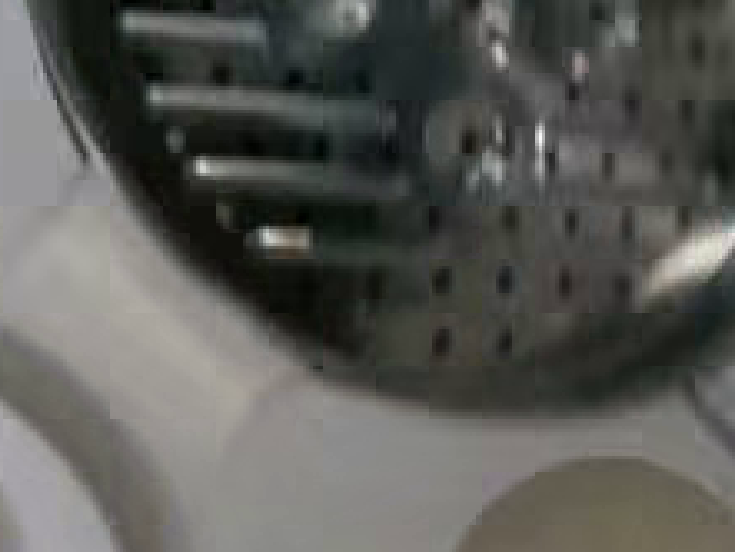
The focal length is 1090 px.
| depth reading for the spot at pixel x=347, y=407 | 55.4cm |
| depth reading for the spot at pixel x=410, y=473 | 55.9cm |
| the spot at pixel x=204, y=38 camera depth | 40.2cm |
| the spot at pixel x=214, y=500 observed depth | 53.9cm |
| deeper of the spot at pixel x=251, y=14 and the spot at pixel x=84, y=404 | the spot at pixel x=84, y=404 |
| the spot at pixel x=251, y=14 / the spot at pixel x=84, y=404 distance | 21.4cm |
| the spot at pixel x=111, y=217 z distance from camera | 53.0cm |
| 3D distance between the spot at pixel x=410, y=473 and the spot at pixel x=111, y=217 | 18.9cm |
